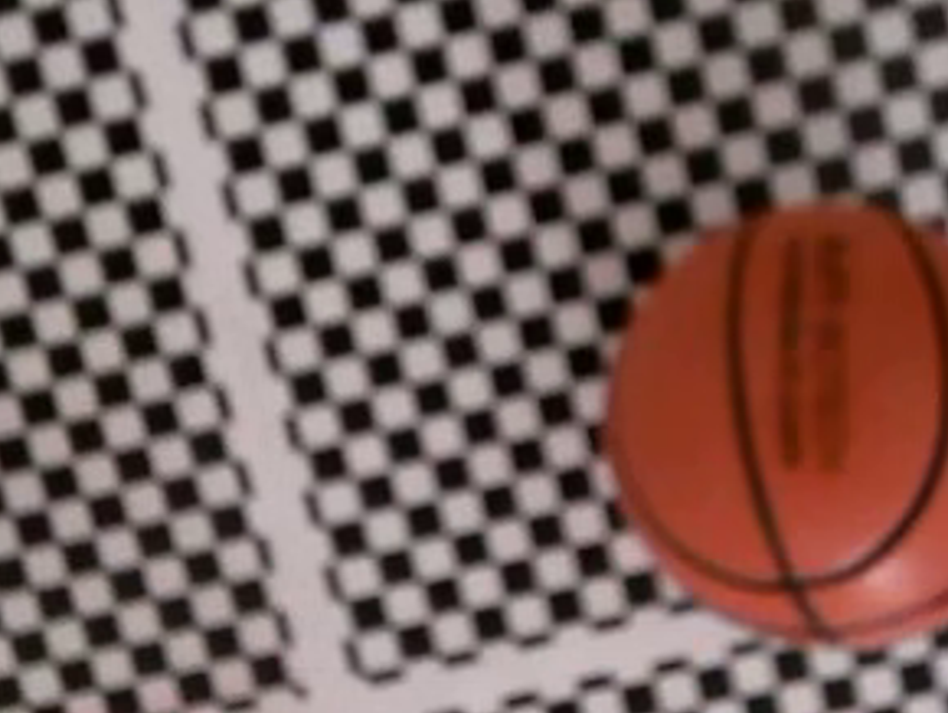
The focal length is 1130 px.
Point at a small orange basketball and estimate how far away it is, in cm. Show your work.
Position in the image: (835, 403)
Endpoints: (739, 619), (932, 233)
Apparent size = √((932 − 739)² + (619 − 233)²) = 432 px
Actual size ≈ 5.6 cm
Depth = focal length × actual size / apparent size = 1130 × 5.6 / 432 = 14.6 cm
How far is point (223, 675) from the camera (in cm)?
19.7
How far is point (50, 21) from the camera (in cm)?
17.5
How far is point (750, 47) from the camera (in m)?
0.176
